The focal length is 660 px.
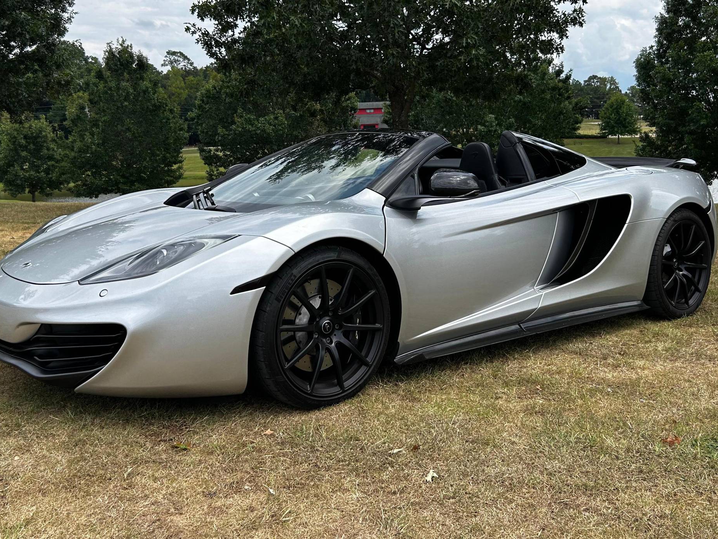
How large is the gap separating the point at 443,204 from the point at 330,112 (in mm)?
25655

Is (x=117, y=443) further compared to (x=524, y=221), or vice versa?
(x=524, y=221)

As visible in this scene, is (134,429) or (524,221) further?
(524,221)

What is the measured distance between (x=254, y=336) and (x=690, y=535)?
5.59 feet

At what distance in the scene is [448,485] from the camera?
231cm

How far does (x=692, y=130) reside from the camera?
20670mm

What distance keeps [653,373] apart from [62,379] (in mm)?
2845

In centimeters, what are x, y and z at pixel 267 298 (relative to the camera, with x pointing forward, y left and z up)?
(275, 38, -12)

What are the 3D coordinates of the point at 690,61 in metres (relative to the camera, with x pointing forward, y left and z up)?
(20.67, -10.28, 6.45)

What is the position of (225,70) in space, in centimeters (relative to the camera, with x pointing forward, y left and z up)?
(1493, 303, 451)

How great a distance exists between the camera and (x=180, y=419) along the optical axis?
9.35 ft

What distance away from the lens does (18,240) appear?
887 centimetres

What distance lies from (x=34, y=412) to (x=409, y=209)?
193 cm

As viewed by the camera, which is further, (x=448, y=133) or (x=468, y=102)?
(x=448, y=133)

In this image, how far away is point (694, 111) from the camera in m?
20.1

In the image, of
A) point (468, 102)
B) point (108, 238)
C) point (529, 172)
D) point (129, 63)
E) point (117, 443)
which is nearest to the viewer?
point (117, 443)

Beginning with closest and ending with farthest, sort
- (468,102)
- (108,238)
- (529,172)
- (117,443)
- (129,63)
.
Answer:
(117,443) → (108,238) → (529,172) → (468,102) → (129,63)

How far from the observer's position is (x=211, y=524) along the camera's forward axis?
208cm

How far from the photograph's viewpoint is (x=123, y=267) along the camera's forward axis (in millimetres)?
2756

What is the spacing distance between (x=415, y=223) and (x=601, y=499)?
4.94 feet

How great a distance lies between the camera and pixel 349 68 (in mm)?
13295

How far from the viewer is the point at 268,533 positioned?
204 cm

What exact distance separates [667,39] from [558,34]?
12.5 m
